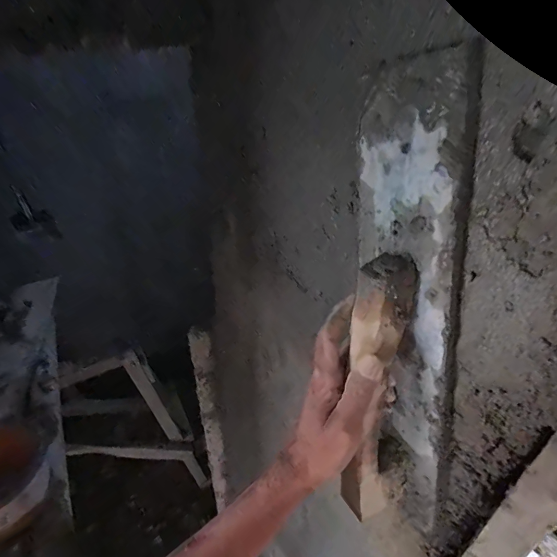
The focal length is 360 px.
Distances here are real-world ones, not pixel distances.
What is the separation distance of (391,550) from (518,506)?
0.255 m

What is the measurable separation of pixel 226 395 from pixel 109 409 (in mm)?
902

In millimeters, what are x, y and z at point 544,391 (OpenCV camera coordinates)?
(165, 70, 221)

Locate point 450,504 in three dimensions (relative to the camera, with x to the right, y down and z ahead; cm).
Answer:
(15.5, 20.3, 32.1)

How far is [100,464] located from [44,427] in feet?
2.789

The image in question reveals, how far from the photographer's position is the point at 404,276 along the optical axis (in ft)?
0.854

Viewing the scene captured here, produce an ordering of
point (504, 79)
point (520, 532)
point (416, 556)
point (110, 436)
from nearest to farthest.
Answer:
1. point (504, 79)
2. point (520, 532)
3. point (416, 556)
4. point (110, 436)

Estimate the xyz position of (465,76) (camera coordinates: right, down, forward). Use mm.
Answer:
(105, -114, 201)

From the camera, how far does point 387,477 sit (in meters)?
0.335

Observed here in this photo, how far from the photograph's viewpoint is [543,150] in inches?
7.31

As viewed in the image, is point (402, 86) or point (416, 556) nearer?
point (402, 86)

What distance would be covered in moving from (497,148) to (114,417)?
6.156 ft

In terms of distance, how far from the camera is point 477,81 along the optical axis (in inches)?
7.88

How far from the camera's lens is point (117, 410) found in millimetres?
1686

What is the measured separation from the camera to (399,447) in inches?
13.57

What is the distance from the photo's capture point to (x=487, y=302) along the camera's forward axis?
0.235 meters

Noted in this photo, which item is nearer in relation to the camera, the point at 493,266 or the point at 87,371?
the point at 493,266

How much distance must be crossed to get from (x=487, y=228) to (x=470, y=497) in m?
0.236

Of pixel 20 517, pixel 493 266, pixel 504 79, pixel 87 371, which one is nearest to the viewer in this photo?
pixel 504 79

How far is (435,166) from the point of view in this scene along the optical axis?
0.760ft

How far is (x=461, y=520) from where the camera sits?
1.057 feet

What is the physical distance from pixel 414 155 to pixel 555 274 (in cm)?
11.2

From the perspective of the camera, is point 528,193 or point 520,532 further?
point 520,532
